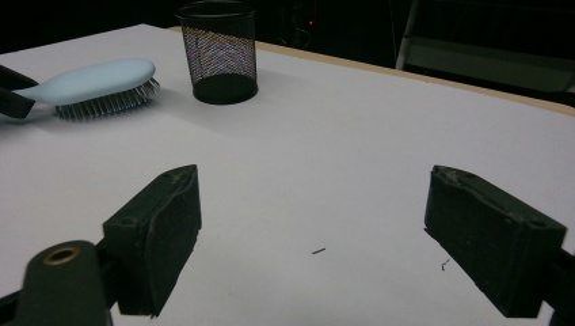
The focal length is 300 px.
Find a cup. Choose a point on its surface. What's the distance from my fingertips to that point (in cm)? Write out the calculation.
Where the fingertips would meet: pixel (310, 179), depth ≈ 11.2 cm
Cup: pixel (216, 21), depth ≈ 29.5 cm
Forward = object depth − fingertip depth = 29.5 − 11.2 = 18.3 cm
Right of the fingertips ≈ -8.0 cm
Down from the fingertips ≈ -14.8 cm
Distance = √(forward² + right² + down²) = √(18.3² + (-8.0)² + (-14.8)²) = 24.9 cm
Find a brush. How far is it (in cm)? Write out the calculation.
Position in the image: (96, 91)
Edge pixels: (78, 68), (81, 120)
Span in pixels = √((81 − 78)² + (120 − 68)²) = 52 px
Real span ≈ 5.7 cm
Distance from the camera = focal length × real span ÷ span in pixels = 300 × 5.7 ÷ 52 = 32.9 cm
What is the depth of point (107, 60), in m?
0.464
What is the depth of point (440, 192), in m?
0.088
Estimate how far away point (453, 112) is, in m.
0.345
